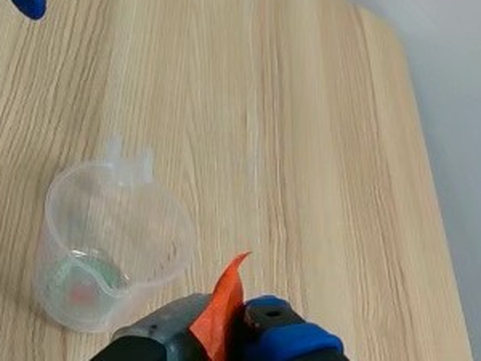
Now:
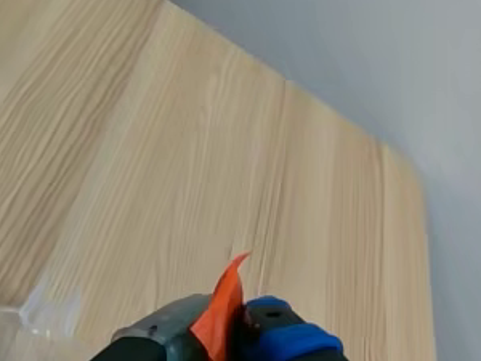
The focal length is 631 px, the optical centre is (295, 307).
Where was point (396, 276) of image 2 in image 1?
[391, 128]
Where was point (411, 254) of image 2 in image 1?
[401, 107]
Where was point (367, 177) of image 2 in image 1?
[351, 40]
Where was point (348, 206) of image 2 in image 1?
[339, 68]
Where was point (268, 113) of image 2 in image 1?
out of view
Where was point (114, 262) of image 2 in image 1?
[152, 134]
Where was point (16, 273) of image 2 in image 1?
[76, 151]
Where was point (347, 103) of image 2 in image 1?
out of view
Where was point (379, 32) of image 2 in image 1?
out of view
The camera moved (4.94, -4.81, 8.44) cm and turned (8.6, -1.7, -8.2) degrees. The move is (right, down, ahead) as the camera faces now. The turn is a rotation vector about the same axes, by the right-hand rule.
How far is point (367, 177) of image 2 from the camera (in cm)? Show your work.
In image 1: (351, 40)
Lens distortion: small
With the camera's turn undone = (351, 40) rotated by (-8.6, 1.7, 8.2) degrees = (396, 156)
Disparity in x = 396 − 367 = 29 px
Pixels from centre = 396 − 295 = 101 px
Depth = (focal length × move right − pixels from centre × move ahead) / disparity = (631 × 4.94 − 101 × 8.44) / 29 = (3117.14 − 852.44) / 29 = 2264.7 / 29 = 78.1 cm
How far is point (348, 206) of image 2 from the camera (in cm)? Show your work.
In image 1: (339, 68)
Lens distortion: small
With the camera's turn undone = (339, 68) rotated by (-8.6, 1.7, 8.2) degrees = (381, 180)
Disparity in x = 381 − 348 = 33 px
Pixels from centre = 381 − 295 = 86 px
Depth = (focal length × move right − pixels from centre × move ahead) / disparity = (631 × 4.94 − 86 × 8.44) / 33 = (3117.14 − 725.84) / 33 = 2391.3 / 33 = 72.5 cm
